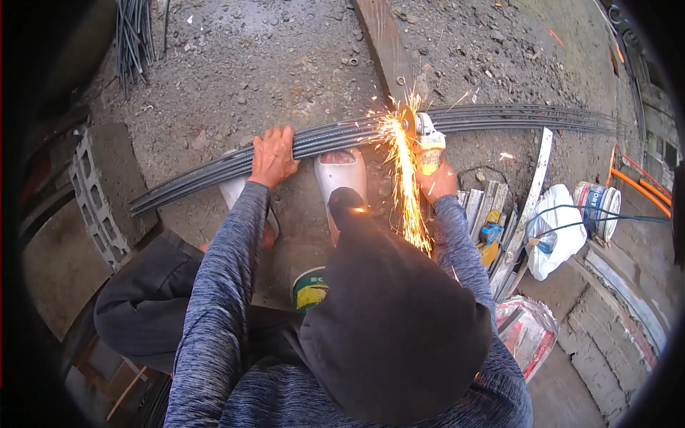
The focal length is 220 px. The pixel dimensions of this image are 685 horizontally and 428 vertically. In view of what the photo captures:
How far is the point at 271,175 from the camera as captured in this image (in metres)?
0.428

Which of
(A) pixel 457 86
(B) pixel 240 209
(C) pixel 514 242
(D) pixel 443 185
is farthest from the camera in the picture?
(C) pixel 514 242

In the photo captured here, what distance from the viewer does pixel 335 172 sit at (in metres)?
0.511

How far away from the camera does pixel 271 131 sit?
432 millimetres

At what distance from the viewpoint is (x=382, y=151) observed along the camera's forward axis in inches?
21.90

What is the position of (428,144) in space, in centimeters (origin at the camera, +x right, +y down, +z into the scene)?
(15.9, -15.2, 43.6)

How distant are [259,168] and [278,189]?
15.4cm

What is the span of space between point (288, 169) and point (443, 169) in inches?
13.43

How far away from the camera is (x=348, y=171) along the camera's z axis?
517 mm

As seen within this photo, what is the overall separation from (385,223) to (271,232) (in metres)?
0.330

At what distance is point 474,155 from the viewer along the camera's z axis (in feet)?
2.056

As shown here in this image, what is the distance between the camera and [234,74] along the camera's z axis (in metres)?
0.418

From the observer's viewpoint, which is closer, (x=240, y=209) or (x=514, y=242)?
(x=240, y=209)

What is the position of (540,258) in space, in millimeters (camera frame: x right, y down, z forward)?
(670, 156, 564)

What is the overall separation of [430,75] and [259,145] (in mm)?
492

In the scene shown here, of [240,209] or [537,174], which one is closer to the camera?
[240,209]

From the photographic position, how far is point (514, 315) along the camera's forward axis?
0.630 metres

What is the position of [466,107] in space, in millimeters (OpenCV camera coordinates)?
(344, -330, 552)

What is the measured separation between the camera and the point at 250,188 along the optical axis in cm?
38.6

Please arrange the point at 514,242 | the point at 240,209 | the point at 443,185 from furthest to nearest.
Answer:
1. the point at 514,242
2. the point at 443,185
3. the point at 240,209

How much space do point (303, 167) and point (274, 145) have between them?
139 mm

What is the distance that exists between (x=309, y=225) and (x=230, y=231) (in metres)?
0.315
